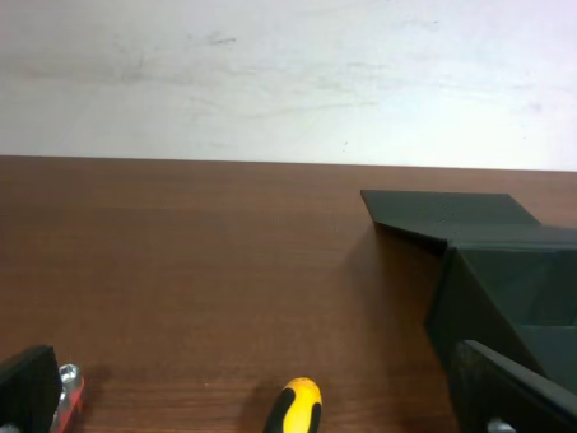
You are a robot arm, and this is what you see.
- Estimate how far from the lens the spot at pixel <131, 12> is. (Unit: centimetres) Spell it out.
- fifty-one centimetres
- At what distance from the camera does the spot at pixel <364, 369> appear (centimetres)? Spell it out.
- thirty-one centimetres
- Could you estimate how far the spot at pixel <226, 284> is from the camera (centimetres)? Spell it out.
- thirty-eight centimetres
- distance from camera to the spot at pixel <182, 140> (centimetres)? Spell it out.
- sixty-one centimetres
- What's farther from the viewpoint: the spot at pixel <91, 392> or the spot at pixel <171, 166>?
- the spot at pixel <171, 166>
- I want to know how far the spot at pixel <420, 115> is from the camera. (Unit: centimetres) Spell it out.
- sixty-one centimetres
